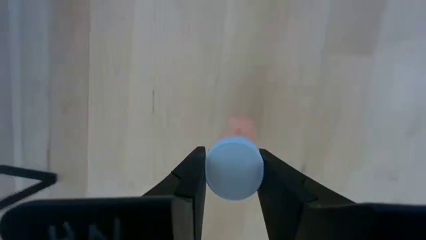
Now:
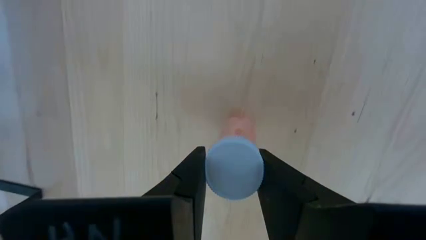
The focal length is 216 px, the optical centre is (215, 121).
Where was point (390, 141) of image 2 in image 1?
[311, 120]
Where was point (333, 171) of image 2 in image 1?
[277, 144]
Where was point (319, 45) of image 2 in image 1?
[259, 59]
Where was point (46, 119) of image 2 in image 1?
[68, 114]
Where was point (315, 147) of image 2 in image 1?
[263, 127]
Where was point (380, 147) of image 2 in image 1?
[305, 125]
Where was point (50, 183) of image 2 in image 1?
[65, 169]
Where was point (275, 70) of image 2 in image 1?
[233, 75]
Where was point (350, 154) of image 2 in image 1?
[287, 131]
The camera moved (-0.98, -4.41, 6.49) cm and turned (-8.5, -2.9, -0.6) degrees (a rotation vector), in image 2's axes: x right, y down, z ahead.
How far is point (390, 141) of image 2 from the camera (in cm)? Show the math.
Match in image 1: (311, 120)
Lens distortion: small
Without the rotation = (311, 120) rotated by (8.5, 2.9, 0.6) degrees = (326, 88)
Parallax in x = 326 - 390 = -64 px
Pixels from centre = 326 - 215 = 111 px
Depth = (focal length * move right - pixels from centre * move ahead) / parallax = (216 * (-0.98) - 111 * 6.49) / (-64) = (-211.68 - 720.39) / (-64) = -932.07 / (-64) = 14.6 cm
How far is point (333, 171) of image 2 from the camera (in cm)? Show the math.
Match in image 1: (277, 144)
Lens distortion: small
Without the rotation = (277, 144) rotated by (8.5, 2.9, 0.6) degrees = (289, 113)
Parallax in y = 113 - 171 = -58 px
Pixels from centre = 113 - 121 = -8 px
Depth = (focal length * move down - pixels from centre * move ahead) / parallax = (216 * (-4.41) - (-8) * 6.49) / (-58) = (-952.56 - (-51.92)) / (-58) = -900.64 / (-58) = 15.5 cm
